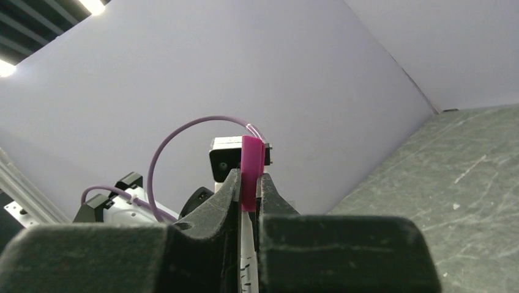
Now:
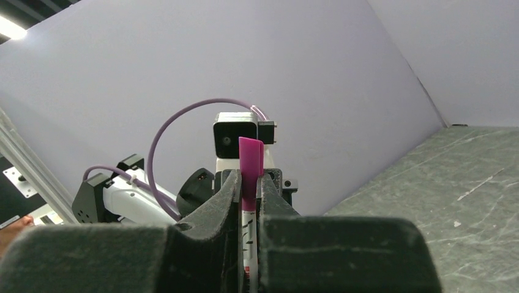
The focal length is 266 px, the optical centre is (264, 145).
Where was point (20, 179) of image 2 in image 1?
[21, 212]
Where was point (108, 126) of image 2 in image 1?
[103, 150]
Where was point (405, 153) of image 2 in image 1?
[400, 144]
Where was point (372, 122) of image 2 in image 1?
[363, 117]
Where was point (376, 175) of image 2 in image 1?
[374, 169]
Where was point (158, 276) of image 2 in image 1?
on the gripper
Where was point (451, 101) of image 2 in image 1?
[438, 87]
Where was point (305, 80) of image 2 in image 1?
[292, 84]
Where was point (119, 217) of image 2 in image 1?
hidden
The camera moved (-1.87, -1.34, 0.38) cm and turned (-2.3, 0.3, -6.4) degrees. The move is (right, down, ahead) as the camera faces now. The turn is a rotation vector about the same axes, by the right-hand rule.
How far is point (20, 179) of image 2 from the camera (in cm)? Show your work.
Same point in image 1: (21, 212)
Lens distortion: small
Without the rotation = (21, 212) rotated by (2.3, -0.3, 6.4) degrees = (15, 174)
Shift in x = 15 − 20 = -5 px, too small to triangulate
Estimated depth ≈ 87.0 cm
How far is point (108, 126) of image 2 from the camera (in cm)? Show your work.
Same point in image 1: (103, 150)
Lens distortion: small
Without the rotation = (103, 150) rotated by (2.3, -0.3, 6.4) degrees = (102, 121)
Shift in x = 102 − 108 = -6 px, too small to triangulate
Estimated depth ≈ 74.1 cm
